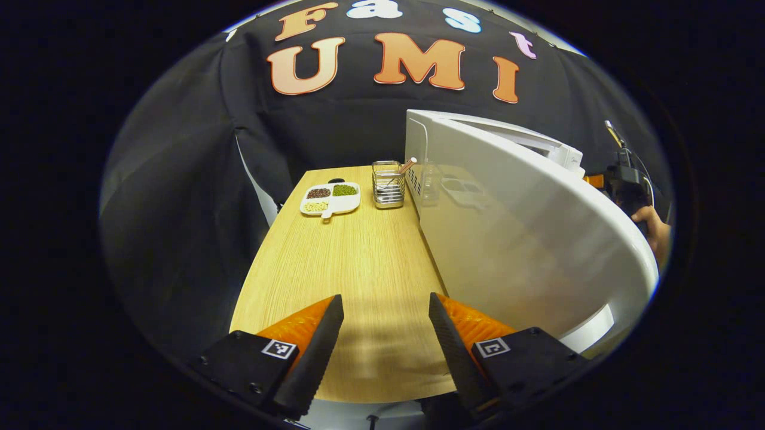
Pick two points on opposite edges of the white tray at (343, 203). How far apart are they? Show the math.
Actual size ≈ 16.8 cm
Opposite edges: (300, 204), (360, 196)
Apparent size = √((360 - 300)² + (204 - 196)²) = 61 px
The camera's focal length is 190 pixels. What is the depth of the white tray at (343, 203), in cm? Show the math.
Depth = focal length × actual size / apparent size = 190 × 16.8 / 61 = 52.3 cm
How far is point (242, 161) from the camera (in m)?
0.668
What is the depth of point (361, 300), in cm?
27.9
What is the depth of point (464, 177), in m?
0.200
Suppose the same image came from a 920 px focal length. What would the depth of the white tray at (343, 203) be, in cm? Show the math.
Depth = focal length × actual size / apparent size = 920 × 16.8 / 61 = 253.4 cm
